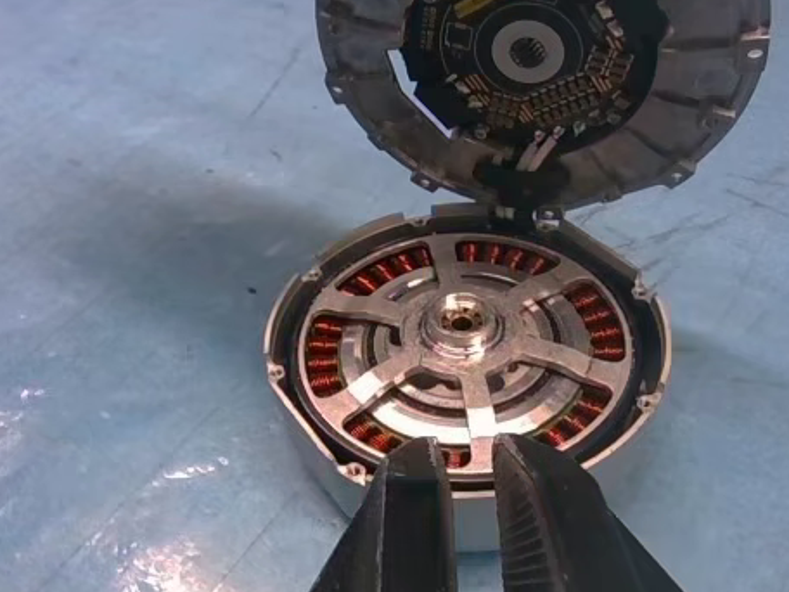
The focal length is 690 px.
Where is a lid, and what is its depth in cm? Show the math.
Location: (570, 85)
Opposite edges: (329, 88), (753, 88)
Size in pixels = 753 - 329 = 424 px
Actual size ≈ 9.3 cm
Distance from the camera = focal length * actual size / size in pixels = 690 * 9.3 / 424 = 15.1 cm
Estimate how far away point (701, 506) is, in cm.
16.6
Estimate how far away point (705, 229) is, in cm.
22.6
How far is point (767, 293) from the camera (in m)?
0.21
